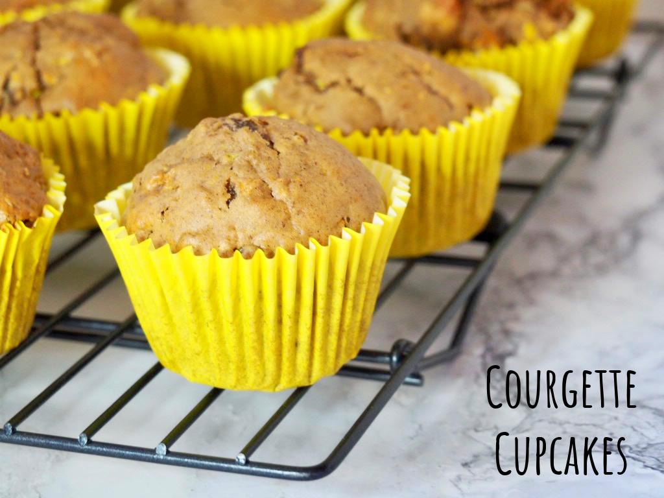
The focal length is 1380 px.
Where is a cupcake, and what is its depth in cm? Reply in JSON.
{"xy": [255, 252], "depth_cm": 29.6}
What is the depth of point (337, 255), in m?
0.302
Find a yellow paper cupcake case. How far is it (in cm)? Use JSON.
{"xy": [258, 300], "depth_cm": 30.1}
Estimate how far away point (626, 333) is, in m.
0.372
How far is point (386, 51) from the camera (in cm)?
37.0
